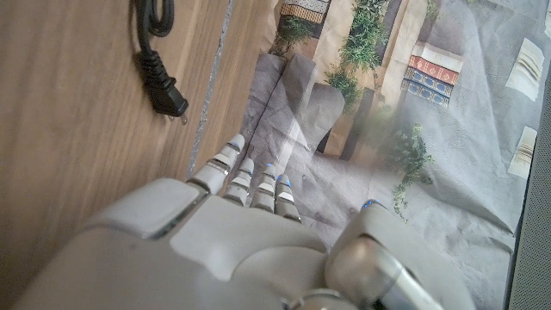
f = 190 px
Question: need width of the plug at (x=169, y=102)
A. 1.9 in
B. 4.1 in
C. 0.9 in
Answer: C.

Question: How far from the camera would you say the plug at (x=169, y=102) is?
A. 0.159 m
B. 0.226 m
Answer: A.

